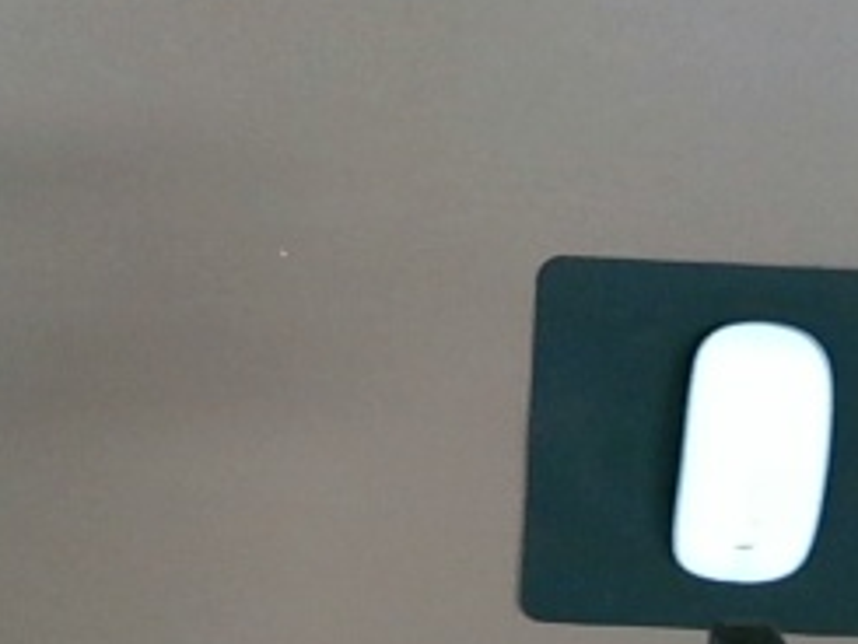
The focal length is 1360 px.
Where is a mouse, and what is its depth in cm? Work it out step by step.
Position in the image: (758, 404)
Opposite edges: (740, 581), (771, 324)
Span in pixels = √((771 - 740)² + (581 - 324)²) = 259 px
Physical span ≈ 11.1 cm
Depth = focal length × physical span / span in pixels = 1360 × 11.1 / 259 = 58.3 cm
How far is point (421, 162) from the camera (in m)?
0.57
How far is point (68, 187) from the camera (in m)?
0.57
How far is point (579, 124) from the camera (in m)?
0.56
